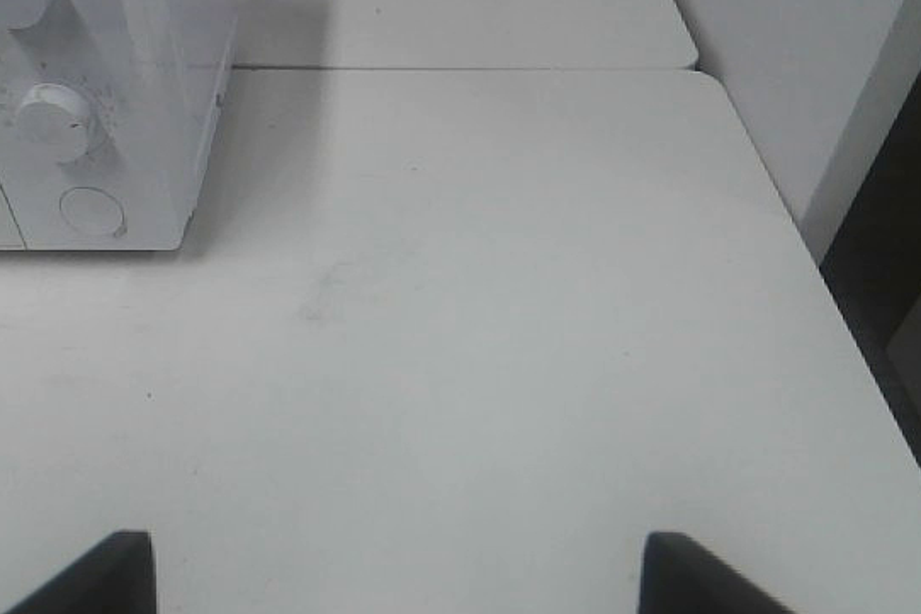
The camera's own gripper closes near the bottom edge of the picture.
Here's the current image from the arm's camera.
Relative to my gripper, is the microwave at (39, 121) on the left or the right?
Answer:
Left.
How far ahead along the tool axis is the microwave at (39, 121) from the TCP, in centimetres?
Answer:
35.2 centimetres.
